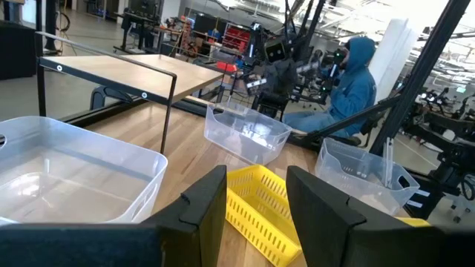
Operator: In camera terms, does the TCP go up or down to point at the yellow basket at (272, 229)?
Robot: Head down to aim at the yellow basket at (272, 229).
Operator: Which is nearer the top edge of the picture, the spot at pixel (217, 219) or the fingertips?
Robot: The fingertips are nearer the top of the picture than the spot at pixel (217, 219).
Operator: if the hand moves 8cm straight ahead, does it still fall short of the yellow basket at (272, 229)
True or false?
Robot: true
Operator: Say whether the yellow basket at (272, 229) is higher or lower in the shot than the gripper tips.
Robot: The yellow basket at (272, 229) is lower in the shot.
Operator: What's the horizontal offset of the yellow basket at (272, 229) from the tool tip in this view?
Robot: Probably 3.0cm to the right.
